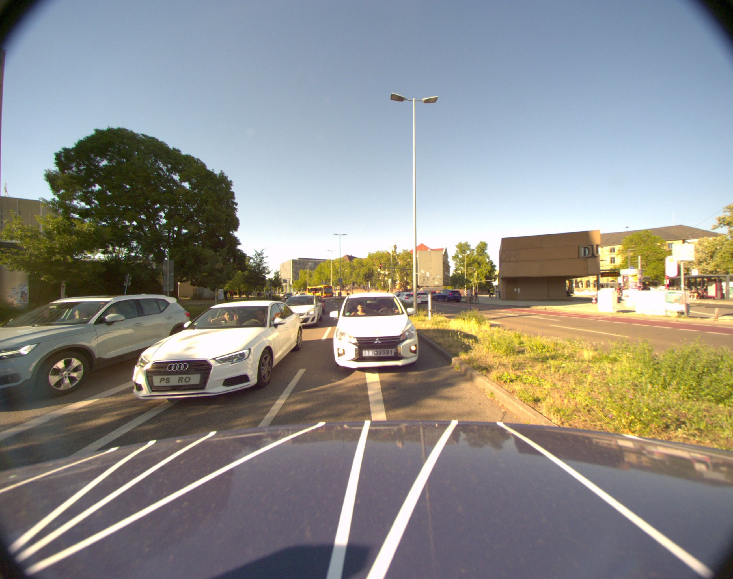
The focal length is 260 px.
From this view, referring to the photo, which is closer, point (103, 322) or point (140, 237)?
point (103, 322)

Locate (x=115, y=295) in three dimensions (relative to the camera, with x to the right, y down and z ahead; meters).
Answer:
(-31.63, 0.32, 32.23)

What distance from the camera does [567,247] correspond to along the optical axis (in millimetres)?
27953

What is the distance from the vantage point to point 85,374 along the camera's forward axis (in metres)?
4.50

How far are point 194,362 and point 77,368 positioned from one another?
2747mm

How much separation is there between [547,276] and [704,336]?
2267 centimetres

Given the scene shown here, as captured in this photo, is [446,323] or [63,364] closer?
[63,364]

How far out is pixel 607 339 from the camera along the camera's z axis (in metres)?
8.22

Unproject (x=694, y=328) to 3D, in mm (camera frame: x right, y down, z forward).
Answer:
(12519, 1377, 9884)

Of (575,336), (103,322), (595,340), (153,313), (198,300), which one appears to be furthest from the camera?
(198,300)

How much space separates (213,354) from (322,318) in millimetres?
10492

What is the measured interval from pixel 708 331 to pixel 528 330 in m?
5.65

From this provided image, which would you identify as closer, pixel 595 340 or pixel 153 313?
pixel 153 313

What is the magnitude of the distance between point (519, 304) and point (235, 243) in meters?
33.8

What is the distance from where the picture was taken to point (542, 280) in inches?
1258

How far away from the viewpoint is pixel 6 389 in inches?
143

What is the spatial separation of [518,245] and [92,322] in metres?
34.4

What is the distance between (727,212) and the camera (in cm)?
5617

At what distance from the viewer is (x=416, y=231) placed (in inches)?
559

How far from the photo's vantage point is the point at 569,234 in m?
27.9

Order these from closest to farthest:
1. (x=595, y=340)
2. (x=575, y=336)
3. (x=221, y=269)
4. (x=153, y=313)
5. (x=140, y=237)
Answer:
1. (x=153, y=313)
2. (x=595, y=340)
3. (x=575, y=336)
4. (x=221, y=269)
5. (x=140, y=237)

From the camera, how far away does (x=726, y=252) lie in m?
50.1

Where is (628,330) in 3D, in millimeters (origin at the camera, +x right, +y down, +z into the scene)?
(9959, 1441, 9835)
